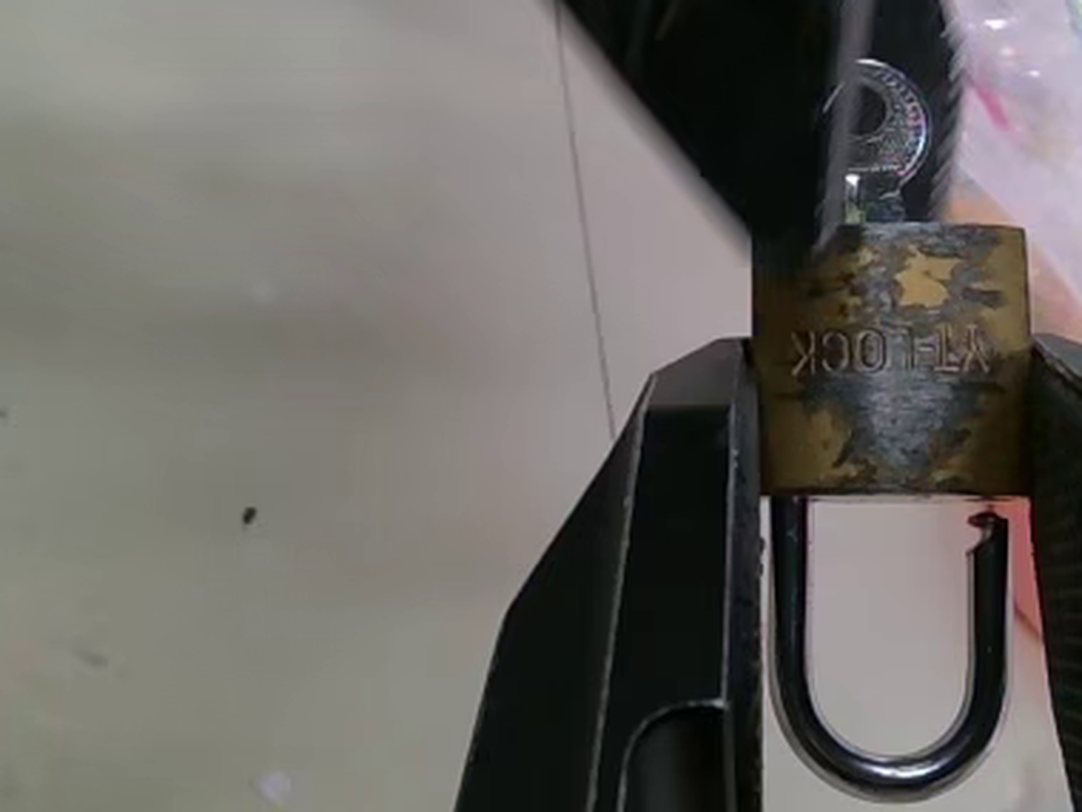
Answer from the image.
Operator: Any idea how wide the padlock at <895, 368> is? Roughly is fine.
Robot: 2 cm
Operator: The padlock at <895, 368> is how far from the camera? Roughly is fine.
Robot: 9 cm
